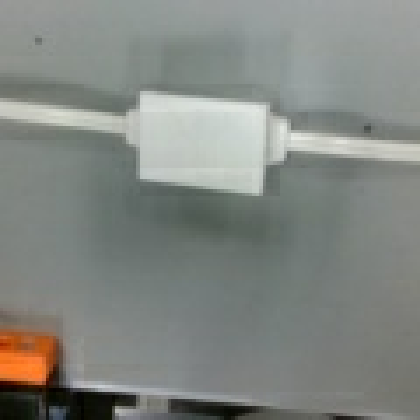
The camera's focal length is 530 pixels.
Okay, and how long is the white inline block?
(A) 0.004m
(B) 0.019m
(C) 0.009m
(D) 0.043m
(D) 0.043m
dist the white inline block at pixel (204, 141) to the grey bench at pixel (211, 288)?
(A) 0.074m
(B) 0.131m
(A) 0.074m
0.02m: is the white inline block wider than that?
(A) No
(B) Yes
(B) Yes
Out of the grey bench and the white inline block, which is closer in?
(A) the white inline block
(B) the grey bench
(A) the white inline block
